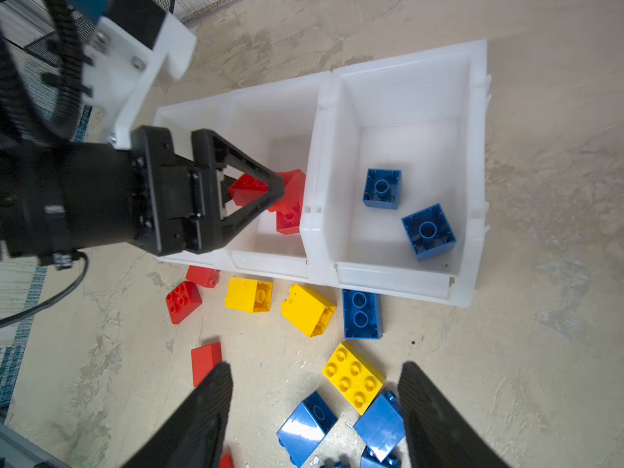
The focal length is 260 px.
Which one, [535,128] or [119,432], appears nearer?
[535,128]

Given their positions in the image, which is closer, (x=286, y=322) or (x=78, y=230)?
(x=78, y=230)

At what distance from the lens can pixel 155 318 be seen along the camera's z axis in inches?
14.89

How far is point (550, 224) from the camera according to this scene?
21.5 cm

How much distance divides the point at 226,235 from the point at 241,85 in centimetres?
32.4

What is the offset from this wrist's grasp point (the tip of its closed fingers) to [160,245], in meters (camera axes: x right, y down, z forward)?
(-0.087, -0.044, 0.053)

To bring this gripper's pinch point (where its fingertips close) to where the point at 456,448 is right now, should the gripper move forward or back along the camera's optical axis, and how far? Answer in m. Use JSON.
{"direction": "back", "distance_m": 0.035}

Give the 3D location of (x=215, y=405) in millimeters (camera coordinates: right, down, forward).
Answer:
(-30, 50, 82)

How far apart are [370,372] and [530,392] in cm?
12.0

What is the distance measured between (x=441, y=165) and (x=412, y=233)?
3.18 inches

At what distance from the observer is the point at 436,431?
0.225ft

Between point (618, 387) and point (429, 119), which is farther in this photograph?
point (429, 119)

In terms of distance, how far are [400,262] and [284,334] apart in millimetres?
145

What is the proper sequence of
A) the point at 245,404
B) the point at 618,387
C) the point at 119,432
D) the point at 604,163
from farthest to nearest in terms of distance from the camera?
1. the point at 119,432
2. the point at 245,404
3. the point at 604,163
4. the point at 618,387

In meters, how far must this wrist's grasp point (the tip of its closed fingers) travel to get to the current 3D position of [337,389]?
0.188

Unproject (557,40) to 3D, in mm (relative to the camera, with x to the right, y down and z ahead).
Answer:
(229, -168, 240)

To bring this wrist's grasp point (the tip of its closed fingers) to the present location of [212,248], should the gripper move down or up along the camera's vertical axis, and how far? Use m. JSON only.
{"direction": "up", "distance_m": 0.042}

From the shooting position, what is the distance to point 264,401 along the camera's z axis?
28.5 cm

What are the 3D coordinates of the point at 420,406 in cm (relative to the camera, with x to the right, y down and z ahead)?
(3.2, 4.8, 7.8)

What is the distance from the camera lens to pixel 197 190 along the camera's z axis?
6.15 inches

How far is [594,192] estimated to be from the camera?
0.207 metres

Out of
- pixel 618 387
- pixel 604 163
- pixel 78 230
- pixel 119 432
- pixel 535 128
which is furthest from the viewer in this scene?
pixel 119 432

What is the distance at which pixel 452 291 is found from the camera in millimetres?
199

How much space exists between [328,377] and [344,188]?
0.165m

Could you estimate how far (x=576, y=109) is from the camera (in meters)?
0.223

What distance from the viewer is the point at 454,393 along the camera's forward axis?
0.219 m

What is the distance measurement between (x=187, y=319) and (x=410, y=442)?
33.7 cm
